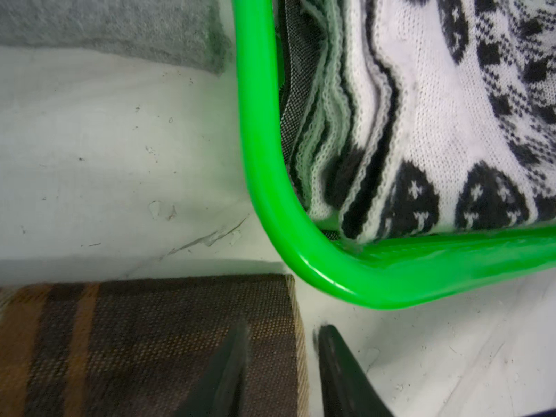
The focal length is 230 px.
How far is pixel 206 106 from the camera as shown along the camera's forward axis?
0.180 metres

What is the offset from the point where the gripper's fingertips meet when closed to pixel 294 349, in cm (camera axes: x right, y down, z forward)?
(0.6, 3.6, 5.5)

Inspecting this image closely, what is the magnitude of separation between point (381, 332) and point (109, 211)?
0.725ft

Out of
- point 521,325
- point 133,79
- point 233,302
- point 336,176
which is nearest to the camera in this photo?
point 336,176

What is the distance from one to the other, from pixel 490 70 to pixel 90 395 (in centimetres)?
32.1

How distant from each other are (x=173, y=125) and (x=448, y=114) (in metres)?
0.190

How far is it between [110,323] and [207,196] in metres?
0.085

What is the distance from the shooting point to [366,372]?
186mm

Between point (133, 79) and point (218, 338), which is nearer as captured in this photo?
point (218, 338)

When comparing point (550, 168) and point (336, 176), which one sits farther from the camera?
point (550, 168)

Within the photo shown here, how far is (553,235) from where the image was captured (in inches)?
6.18

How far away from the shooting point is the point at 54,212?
140 mm

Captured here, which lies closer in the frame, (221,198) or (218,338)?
(218,338)

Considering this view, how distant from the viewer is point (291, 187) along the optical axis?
86mm

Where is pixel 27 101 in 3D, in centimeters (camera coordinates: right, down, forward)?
(-14.8, -5.9, 14.4)

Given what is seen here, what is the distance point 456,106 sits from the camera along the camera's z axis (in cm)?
15.7

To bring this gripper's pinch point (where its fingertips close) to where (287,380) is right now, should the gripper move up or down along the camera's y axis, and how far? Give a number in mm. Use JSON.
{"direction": "down", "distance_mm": 51}

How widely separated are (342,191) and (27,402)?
16.3cm

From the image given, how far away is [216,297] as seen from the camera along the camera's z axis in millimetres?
141

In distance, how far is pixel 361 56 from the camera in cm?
10.8

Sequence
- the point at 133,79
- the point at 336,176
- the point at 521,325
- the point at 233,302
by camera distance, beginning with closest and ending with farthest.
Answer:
the point at 336,176 → the point at 233,302 → the point at 133,79 → the point at 521,325

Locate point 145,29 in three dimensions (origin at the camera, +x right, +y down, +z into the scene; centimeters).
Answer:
(-7.6, -9.6, 13.6)

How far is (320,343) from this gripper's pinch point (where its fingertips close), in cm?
1.3

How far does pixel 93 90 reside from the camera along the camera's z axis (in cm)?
15.6

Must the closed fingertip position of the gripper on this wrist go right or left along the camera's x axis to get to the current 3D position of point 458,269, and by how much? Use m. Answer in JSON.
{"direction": "right", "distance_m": 0.084}

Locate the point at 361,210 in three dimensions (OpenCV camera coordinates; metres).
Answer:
(0.042, 0.001, 0.114)

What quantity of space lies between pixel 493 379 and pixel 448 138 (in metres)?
0.246
